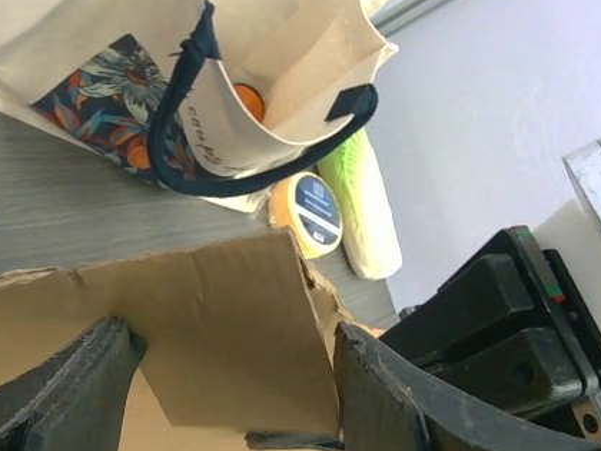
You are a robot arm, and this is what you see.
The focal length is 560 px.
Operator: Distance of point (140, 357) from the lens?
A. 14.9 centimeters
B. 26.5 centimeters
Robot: A
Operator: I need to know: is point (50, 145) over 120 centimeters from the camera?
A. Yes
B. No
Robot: B
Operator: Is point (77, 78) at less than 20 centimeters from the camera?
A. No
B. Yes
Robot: A
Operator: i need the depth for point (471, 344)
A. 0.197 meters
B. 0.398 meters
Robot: A
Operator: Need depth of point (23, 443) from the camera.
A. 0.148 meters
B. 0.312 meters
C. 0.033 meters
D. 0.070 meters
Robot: D
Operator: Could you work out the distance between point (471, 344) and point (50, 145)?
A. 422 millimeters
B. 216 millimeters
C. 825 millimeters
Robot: A
